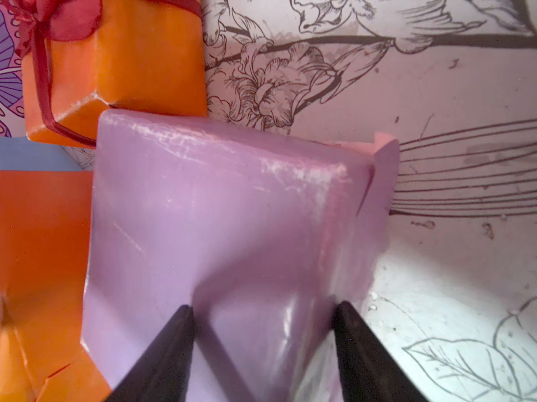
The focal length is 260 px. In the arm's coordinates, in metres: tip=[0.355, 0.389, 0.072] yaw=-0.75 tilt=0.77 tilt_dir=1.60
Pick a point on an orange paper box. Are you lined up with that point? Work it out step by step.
Orange paper box: at (19, 214)
Going straight down, the gripper lands at: (265, 319)
Gap right in the image ≈ -0.201 m
Gap up in the image ≈ 0.026 m
Image right, in the arm's axes = (cos(yaw), sin(yaw)) = (cos(-0.75), sin(-0.75)) = (0.732, -0.682)
Image up, in the arm's axes = (-sin(yaw), cos(yaw)) = (0.682, 0.732)
Move = gap right × image right + gap up × image up = -0.201 × (0.732, -0.682) + 0.026 × (0.682, 0.732) = (-0.129, 0.156) m
Target = tip + move = (0.355, 0.389) + (-0.129, 0.156) = (0.226, 0.545) m
Distance to move = √((-0.129)² + 0.156²) = 0.202 m
Lined up (within 0.02 m)? 0.202 ≥ 0.02, so no
